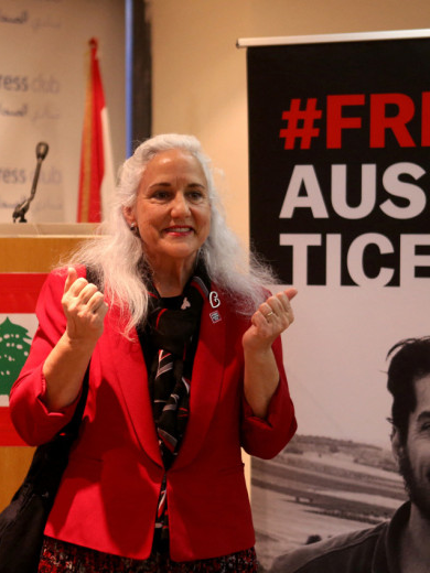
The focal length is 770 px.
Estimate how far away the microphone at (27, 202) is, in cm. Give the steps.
Edges: (44, 141), (17, 223)
Physical size parallel to the image plane ≈ 27.9 cm
Apparent size = √((44 - 17)² + (223 - 141)²) = 86 px
Distance from the camera = focal length × physical size / apparent size = 770 × 27.9 / 86 = 249.8 cm
